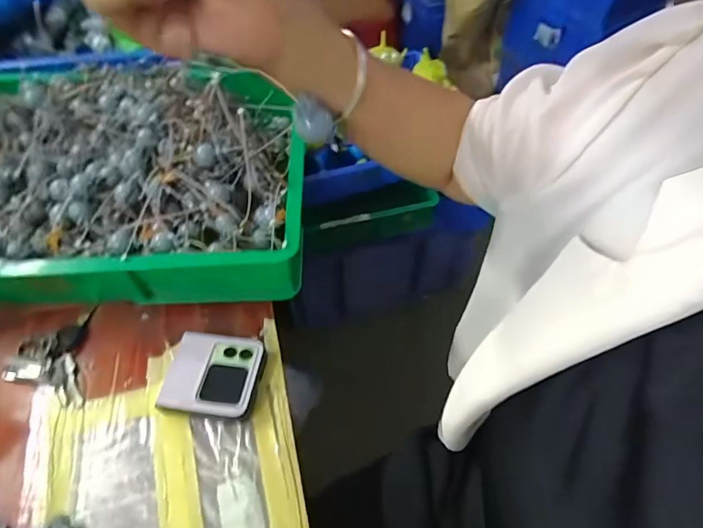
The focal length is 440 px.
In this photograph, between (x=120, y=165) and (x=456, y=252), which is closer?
(x=120, y=165)

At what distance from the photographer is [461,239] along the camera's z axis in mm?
1228

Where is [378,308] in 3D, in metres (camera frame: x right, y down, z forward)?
(0.079, 0.131, 1.285)

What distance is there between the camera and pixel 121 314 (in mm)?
485

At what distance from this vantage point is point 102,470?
37.9 centimetres

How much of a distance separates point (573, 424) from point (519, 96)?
23.0cm

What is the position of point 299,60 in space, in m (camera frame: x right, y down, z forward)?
(-0.031, -0.121, 0.259)

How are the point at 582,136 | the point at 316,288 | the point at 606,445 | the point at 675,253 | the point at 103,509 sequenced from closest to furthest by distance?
the point at 675,253 < the point at 606,445 < the point at 582,136 < the point at 103,509 < the point at 316,288

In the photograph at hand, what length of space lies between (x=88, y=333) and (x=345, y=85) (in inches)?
15.11

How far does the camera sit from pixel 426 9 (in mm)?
2149

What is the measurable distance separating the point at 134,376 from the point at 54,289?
0.427 ft

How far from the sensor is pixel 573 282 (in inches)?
9.14

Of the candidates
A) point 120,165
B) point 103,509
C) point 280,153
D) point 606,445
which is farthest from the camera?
point 280,153

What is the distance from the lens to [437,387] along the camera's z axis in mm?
1278

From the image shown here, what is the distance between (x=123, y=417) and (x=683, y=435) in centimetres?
42.6

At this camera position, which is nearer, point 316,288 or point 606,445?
point 606,445

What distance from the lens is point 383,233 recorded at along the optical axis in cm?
94.9

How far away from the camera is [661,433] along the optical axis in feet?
0.637

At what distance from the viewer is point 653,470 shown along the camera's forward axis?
0.195 m

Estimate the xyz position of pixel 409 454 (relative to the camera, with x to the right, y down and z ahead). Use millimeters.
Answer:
(68, 225, 518)

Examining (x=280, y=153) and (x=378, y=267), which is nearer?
(x=280, y=153)

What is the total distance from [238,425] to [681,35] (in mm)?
416

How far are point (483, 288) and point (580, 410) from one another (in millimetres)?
202
